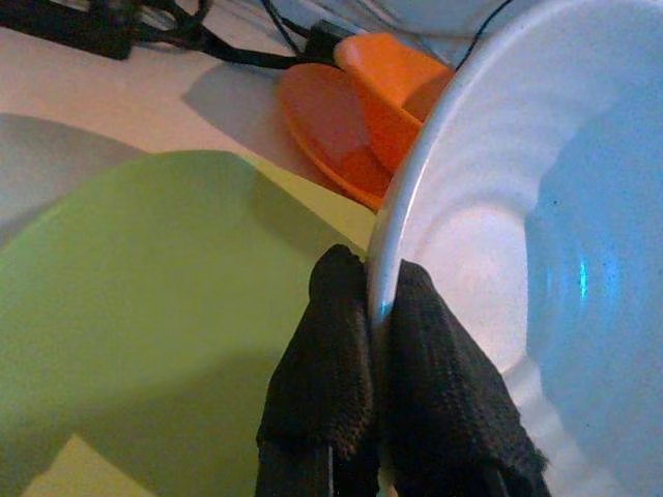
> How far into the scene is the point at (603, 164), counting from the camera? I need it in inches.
5.6 in
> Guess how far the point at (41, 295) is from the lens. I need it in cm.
12.9 cm
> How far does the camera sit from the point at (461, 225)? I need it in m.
0.130 m
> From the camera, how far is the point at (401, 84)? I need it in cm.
33.5 cm
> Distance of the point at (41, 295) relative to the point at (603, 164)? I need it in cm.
18.9 cm
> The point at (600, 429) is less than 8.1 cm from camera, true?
No
